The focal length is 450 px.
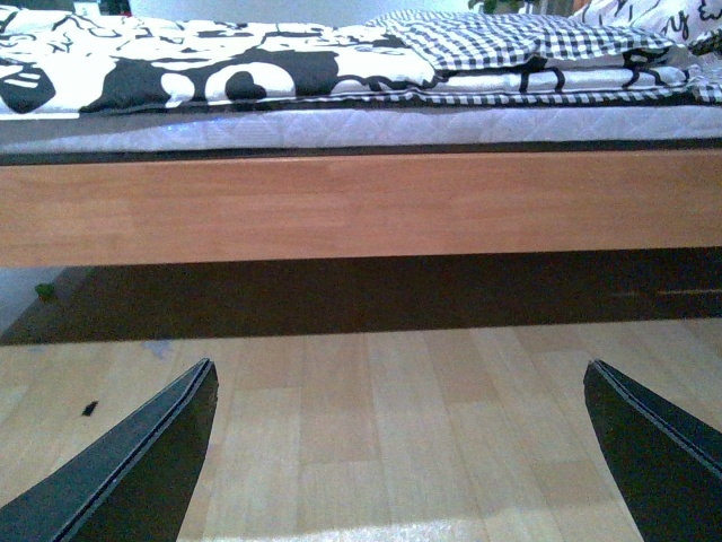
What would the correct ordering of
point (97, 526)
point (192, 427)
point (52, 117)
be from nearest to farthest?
point (97, 526) → point (192, 427) → point (52, 117)

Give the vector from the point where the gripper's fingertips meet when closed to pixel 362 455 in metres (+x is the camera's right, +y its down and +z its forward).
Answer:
(-0.005, 0.264, 0.613)

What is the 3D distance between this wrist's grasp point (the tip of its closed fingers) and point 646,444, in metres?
0.05

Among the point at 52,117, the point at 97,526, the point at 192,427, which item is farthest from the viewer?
the point at 52,117

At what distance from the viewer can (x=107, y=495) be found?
6.4 centimetres

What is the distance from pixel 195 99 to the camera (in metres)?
0.63

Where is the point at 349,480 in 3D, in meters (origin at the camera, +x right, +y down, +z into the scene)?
(-0.018, 0.308, 0.672)

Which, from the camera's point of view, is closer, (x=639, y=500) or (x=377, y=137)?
(x=639, y=500)

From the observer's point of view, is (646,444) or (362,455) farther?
(362,455)

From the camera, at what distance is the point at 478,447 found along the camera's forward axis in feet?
2.38

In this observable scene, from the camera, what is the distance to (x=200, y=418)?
0.09 m

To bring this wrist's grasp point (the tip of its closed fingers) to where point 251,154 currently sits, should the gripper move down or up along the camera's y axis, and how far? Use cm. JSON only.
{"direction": "up", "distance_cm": 20.4}

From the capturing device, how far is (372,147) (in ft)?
2.26

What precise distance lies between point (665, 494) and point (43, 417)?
963mm

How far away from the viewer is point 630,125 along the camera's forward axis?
2.336 ft

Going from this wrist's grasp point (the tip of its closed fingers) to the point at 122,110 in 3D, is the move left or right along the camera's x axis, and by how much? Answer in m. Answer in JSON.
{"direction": "left", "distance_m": 0.342}

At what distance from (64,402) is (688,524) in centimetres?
97.2

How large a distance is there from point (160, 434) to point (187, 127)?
658mm

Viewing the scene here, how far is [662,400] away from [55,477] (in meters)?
0.10

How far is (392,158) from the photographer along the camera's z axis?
0.67 m

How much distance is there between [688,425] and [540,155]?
0.68 metres

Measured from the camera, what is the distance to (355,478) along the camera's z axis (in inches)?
26.63

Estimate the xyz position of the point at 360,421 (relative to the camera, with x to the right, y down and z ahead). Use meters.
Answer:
(-0.001, 0.252, 0.774)

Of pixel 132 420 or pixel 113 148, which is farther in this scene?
pixel 113 148

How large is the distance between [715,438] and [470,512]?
25.06 inches

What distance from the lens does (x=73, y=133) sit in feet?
2.09

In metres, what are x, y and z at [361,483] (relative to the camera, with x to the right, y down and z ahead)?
(0.001, 0.311, 0.669)
